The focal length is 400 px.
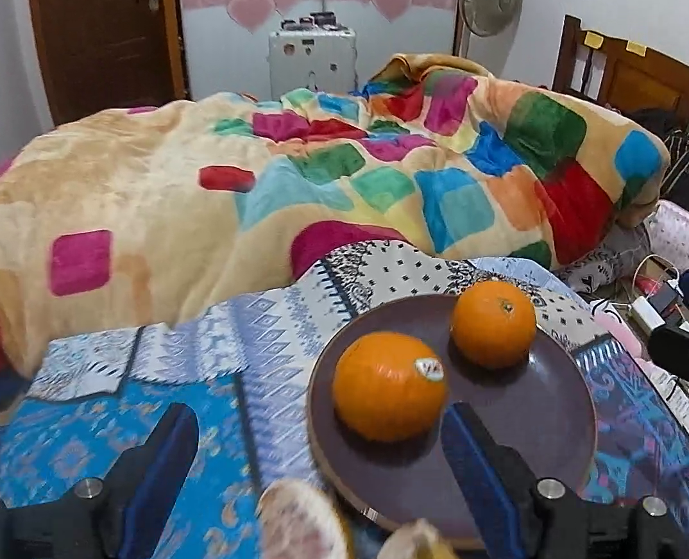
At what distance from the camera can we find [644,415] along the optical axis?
0.764ft

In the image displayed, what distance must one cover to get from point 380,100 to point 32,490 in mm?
1055

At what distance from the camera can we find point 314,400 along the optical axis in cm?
23.4

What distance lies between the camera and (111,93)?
1.963 m

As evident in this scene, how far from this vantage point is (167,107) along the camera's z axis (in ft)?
2.499

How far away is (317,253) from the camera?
40.5cm

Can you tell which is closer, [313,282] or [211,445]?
[211,445]

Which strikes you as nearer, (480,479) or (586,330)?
(480,479)

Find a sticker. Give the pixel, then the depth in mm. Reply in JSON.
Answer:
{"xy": [428, 369], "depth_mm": 208}

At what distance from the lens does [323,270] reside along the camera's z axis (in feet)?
1.292

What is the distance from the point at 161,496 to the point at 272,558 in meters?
0.138

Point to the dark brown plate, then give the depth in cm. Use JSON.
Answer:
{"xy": [532, 444], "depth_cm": 22.1}

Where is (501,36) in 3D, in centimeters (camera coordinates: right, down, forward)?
(78.6, -120.4, 155.9)

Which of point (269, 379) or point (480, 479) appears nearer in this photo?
point (480, 479)

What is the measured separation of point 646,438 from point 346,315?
286 mm

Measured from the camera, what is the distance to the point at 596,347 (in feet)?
0.946

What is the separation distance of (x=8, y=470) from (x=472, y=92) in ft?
2.994

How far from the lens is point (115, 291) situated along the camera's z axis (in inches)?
15.43

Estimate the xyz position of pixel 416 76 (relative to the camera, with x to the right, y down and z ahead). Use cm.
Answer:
(19.5, -54.0, 93.9)

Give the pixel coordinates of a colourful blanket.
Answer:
(320, 194)
